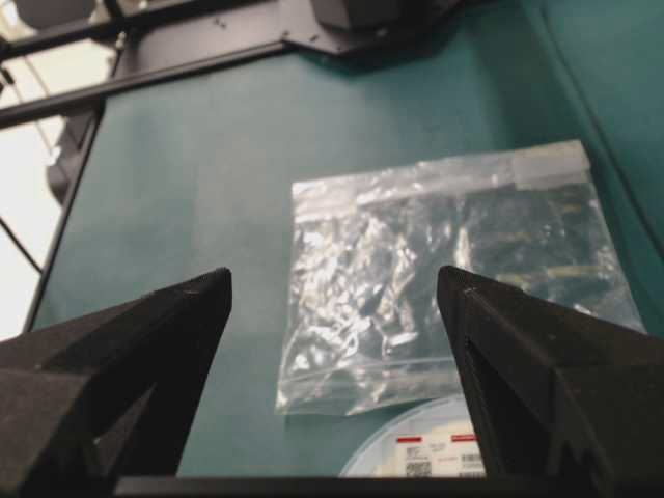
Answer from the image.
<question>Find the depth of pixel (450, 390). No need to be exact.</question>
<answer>40 cm</answer>
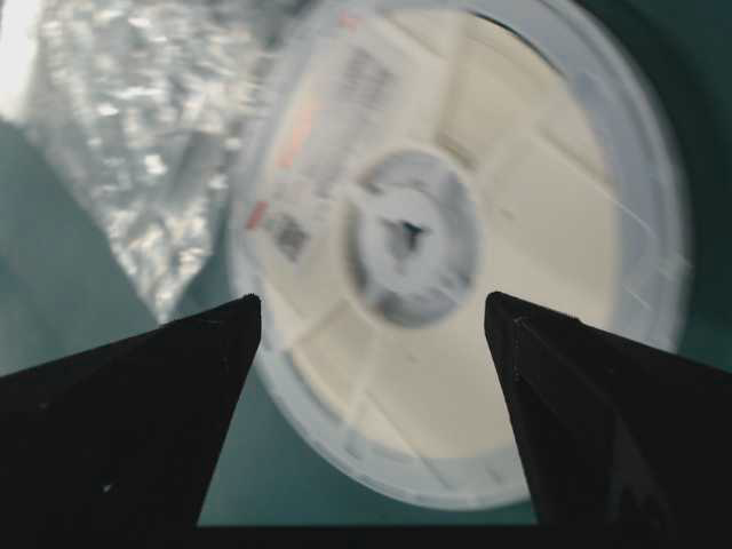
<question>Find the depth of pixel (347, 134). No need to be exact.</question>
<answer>26 cm</answer>
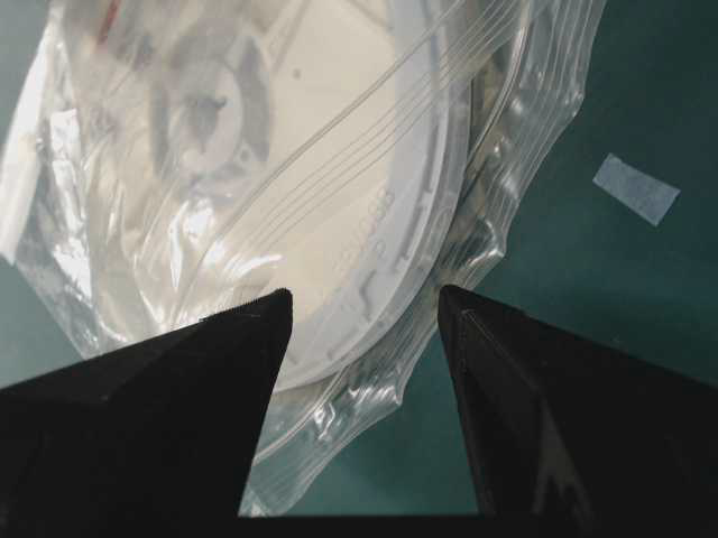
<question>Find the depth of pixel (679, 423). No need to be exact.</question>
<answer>8 cm</answer>
